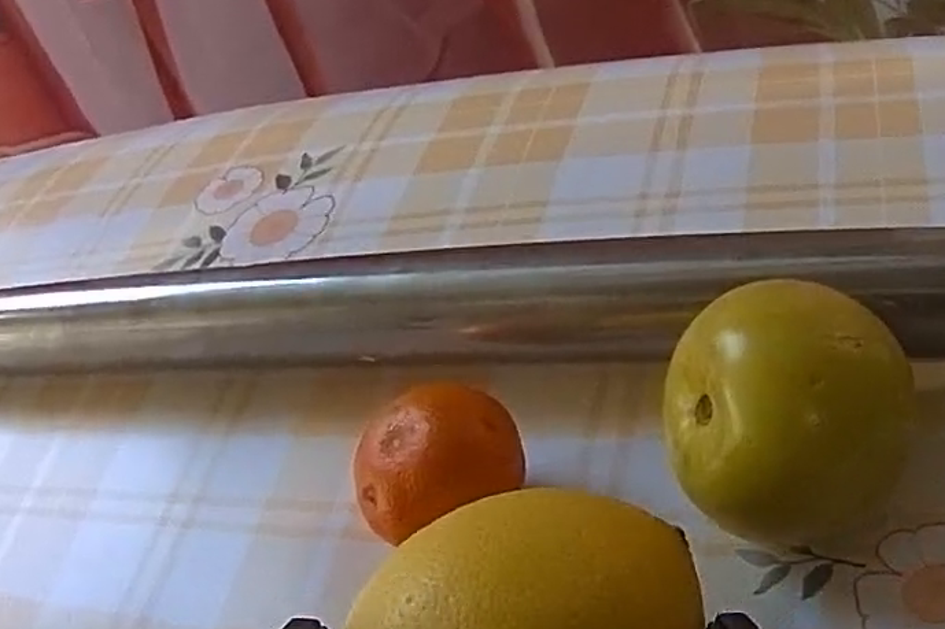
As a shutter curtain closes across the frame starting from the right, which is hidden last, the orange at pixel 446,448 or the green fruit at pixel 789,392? the orange
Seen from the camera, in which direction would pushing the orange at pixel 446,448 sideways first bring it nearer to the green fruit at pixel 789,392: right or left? right
